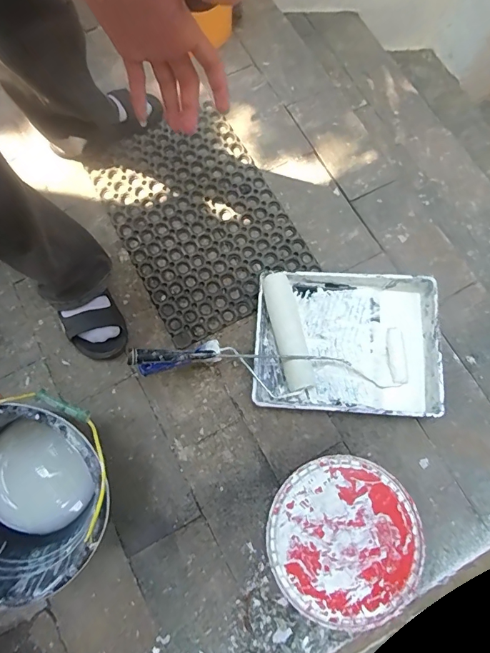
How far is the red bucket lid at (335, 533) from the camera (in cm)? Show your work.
Edge pixels: (346, 454), (346, 632)
True span ≈ 32.9 cm
Apparent span = 632 − 454 = 178 px
Focal length ≈ 410 px
Distance = focal length × true span / apparent span = 410 × 32.9 / 178 = 75.8 cm
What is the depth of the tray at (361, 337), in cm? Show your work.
Edge pixels: (254, 344), (440, 344)
True span ≈ 37.8 cm
Apparent span = 440 − 254 = 186 px
Distance = focal length × true span / apparent span = 410 × 37.8 / 186 = 83.3 cm
